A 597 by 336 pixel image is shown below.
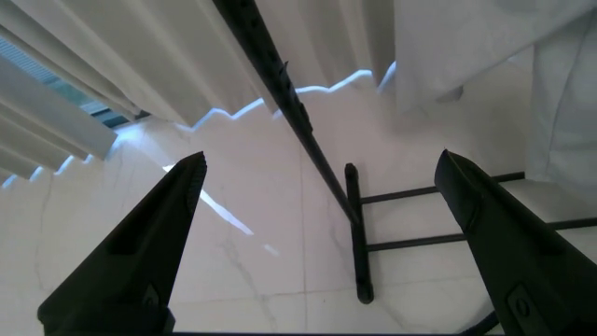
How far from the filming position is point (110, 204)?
4.227 ft

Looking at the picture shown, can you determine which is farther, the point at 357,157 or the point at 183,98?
the point at 183,98

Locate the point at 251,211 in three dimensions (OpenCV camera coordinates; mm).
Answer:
(-153, 143, 1031)

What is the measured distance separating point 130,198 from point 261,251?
2.234 feet

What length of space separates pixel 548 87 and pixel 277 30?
2.590 feet

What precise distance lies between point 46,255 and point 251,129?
102.4 centimetres

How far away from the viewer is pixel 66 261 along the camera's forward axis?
121.4cm

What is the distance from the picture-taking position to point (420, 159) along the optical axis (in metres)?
0.922

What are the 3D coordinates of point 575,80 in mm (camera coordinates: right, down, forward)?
(362, -115, 391)

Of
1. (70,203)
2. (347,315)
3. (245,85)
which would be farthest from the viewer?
(70,203)

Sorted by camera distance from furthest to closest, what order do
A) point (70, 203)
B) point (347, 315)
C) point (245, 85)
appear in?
point (70, 203)
point (245, 85)
point (347, 315)

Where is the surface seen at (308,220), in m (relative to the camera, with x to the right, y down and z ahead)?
(0.036, 0.160, 0.946)

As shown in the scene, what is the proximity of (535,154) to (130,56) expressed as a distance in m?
1.175

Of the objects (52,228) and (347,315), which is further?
(52,228)

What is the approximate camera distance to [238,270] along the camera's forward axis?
3.090ft

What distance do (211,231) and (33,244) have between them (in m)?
0.925

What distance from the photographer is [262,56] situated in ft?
1.184

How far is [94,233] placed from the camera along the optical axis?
123.7cm

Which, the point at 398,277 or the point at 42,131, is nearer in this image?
the point at 398,277

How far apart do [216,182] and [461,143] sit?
2.751 feet

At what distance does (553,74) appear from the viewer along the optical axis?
40.6 centimetres

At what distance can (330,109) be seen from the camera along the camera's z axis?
1.135 meters

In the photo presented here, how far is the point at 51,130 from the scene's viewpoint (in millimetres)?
1307
